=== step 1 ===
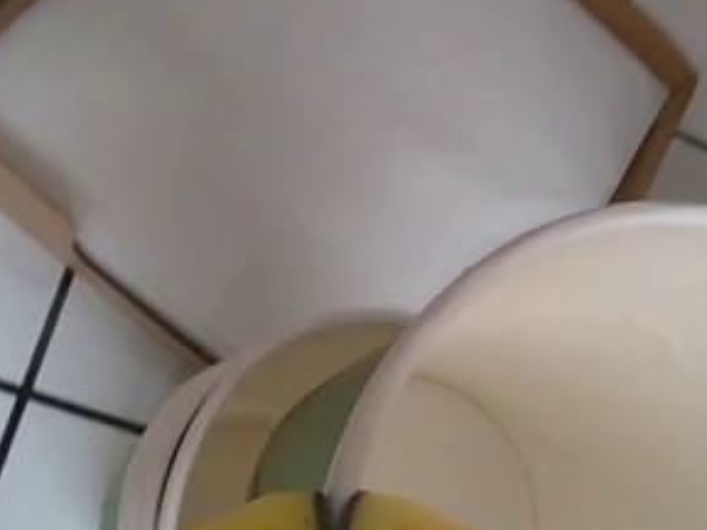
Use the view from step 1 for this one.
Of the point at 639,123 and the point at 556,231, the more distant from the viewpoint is the point at 639,123.
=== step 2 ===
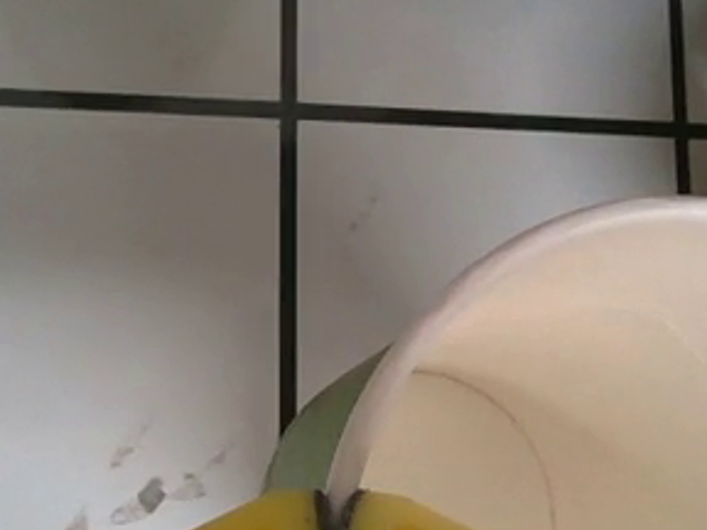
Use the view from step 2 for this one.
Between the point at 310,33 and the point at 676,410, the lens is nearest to the point at 676,410.
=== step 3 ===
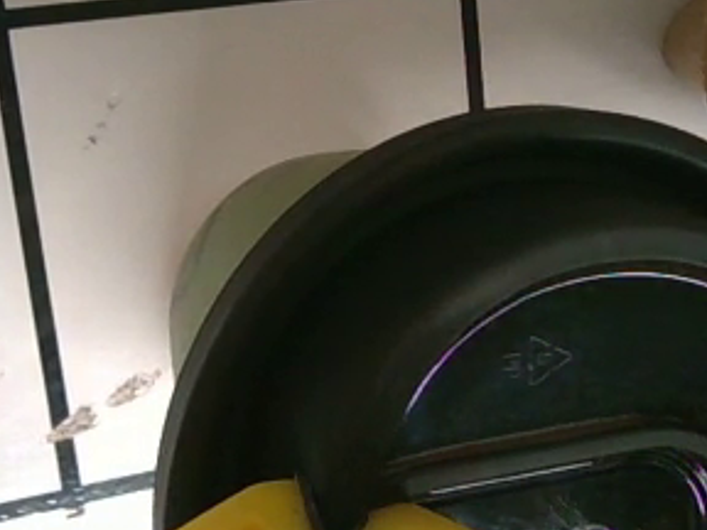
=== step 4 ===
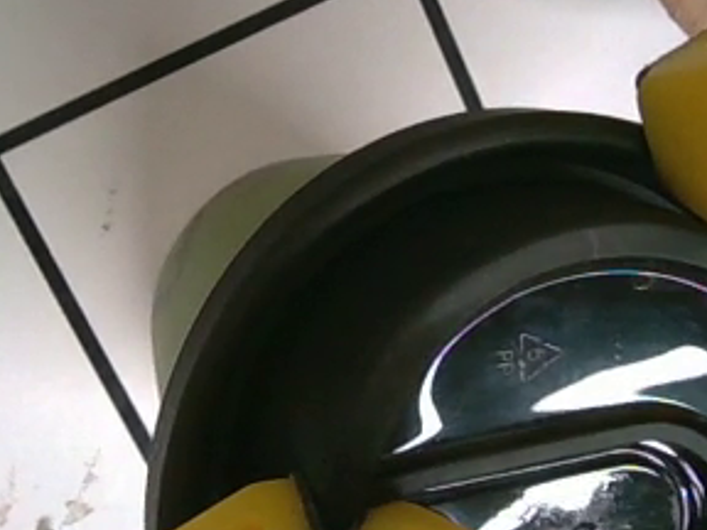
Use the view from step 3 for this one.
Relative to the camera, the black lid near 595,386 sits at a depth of 10cm.
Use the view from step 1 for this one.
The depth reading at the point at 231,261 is 31cm.
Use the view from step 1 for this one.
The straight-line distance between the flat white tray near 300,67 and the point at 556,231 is 24cm.
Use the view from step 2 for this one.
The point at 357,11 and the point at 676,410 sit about 12cm from each other.
